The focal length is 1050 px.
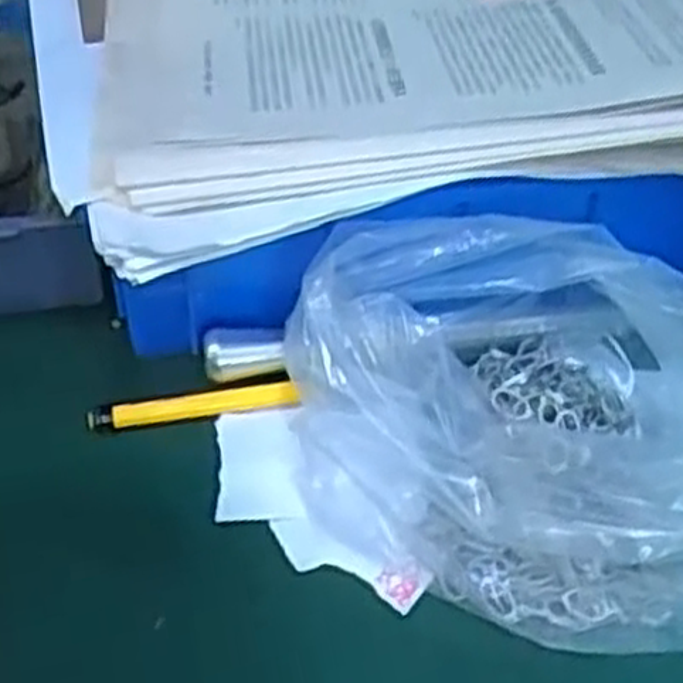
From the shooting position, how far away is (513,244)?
1.280 ft

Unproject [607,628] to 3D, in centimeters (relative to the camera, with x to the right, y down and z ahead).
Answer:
(9.0, 9.7, 35.9)

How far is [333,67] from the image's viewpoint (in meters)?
0.41

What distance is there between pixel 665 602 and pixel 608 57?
7.86 inches

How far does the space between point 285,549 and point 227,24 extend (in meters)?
0.21

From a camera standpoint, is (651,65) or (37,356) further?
(37,356)

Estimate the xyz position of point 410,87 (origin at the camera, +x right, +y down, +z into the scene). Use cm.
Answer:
(2.6, -9.4, 38.7)

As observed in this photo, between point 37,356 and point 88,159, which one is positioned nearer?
point 88,159

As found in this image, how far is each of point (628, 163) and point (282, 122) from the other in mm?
127

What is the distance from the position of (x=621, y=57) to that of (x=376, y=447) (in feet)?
0.57

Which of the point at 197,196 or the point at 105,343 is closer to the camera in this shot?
the point at 197,196

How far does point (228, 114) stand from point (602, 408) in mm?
179

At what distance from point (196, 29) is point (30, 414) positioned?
20.3cm

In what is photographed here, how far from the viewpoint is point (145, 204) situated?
14.03 inches

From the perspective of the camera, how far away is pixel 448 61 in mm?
399

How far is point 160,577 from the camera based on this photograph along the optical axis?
37.9 centimetres

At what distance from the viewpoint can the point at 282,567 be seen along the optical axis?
379mm

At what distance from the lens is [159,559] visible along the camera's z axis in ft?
1.25

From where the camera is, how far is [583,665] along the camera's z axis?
0.35 m

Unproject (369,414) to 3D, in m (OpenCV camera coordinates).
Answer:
(0.010, 0.026, 0.380)

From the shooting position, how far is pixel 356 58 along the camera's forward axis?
408mm
